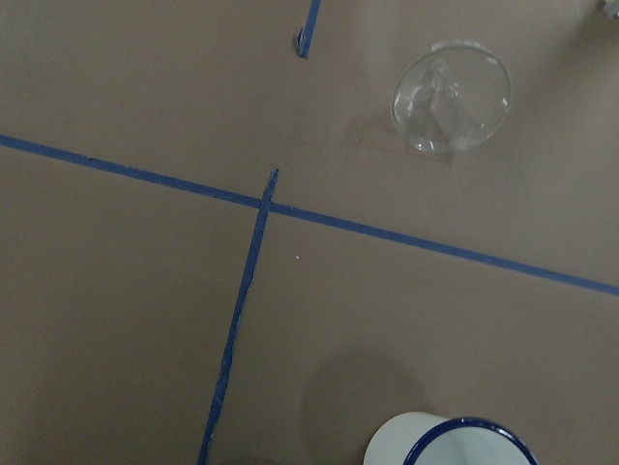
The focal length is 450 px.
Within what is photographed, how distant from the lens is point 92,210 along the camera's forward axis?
39.4cm

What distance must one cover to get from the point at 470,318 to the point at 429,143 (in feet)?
0.600

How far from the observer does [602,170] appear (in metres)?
0.503

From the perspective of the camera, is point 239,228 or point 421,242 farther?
point 421,242

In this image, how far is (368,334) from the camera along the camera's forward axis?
16.05 inches

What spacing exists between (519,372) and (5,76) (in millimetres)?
554

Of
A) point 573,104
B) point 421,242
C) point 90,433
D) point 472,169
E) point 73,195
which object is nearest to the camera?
point 90,433

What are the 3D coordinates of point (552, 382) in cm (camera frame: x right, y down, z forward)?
(23.1, 13.9, 42.6)

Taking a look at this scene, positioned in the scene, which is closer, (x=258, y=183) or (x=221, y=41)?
(x=258, y=183)

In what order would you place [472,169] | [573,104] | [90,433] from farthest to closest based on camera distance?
1. [573,104]
2. [472,169]
3. [90,433]

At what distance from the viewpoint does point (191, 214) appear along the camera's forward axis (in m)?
0.408

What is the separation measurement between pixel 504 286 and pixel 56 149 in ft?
1.444

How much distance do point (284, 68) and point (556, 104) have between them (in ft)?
1.037

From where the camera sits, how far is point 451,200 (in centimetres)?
46.0

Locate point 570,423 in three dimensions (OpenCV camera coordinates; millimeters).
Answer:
(243, 176, 418)

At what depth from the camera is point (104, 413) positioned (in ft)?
1.159

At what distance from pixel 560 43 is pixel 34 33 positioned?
58.4 centimetres

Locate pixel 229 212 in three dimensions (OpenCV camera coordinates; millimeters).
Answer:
(-74, -21, 415)

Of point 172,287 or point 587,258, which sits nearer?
point 172,287

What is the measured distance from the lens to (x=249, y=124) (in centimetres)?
44.3

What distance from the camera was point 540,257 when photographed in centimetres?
46.0

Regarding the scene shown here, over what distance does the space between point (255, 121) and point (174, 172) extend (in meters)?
0.095

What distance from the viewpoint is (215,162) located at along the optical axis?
0.426 metres
